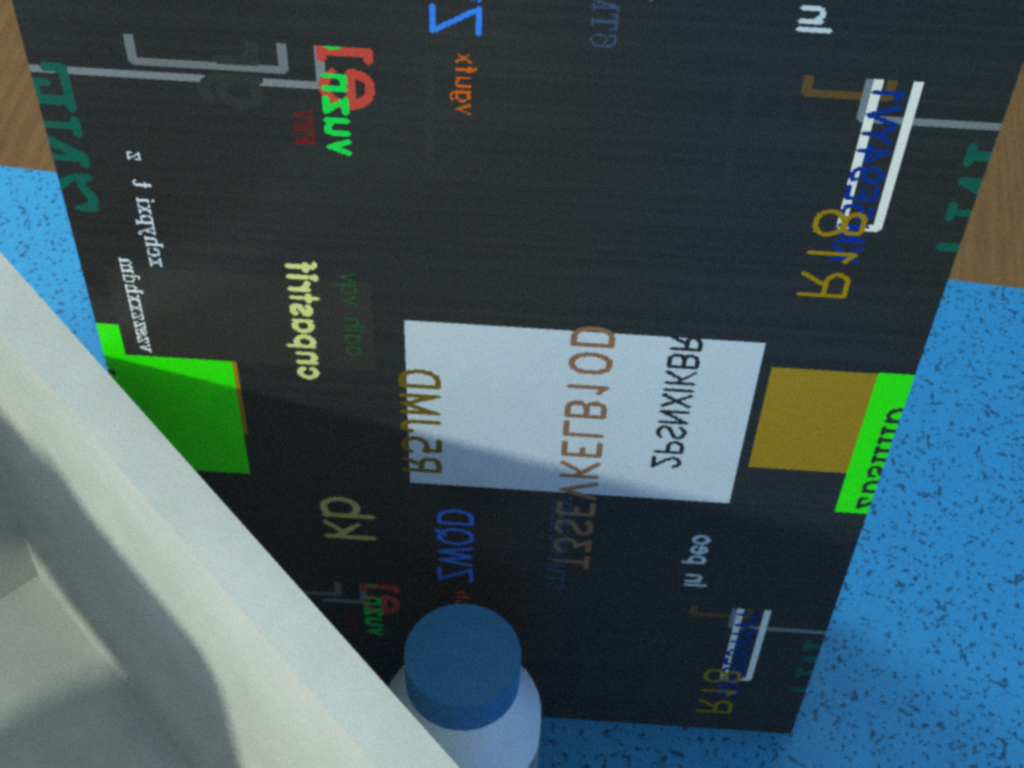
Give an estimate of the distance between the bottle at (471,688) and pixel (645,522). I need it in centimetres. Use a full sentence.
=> Taking depth into account, the bottle at (471,688) and pixel (645,522) are 6.3 cm apart.
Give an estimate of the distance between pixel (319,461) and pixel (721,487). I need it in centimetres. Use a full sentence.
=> Taking depth into account, pixel (319,461) and pixel (721,487) are 10.3 cm apart.
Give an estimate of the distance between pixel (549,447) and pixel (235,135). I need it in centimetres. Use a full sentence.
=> Taking depth into account, pixel (549,447) and pixel (235,135) are 12.0 cm apart.
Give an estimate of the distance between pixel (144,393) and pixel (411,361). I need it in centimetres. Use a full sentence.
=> Taking depth into account, pixel (144,393) and pixel (411,361) are 6.9 cm apart.
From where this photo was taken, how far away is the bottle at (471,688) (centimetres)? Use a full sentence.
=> The z-distance from the camera to the bottle at (471,688) is 41.6 cm.
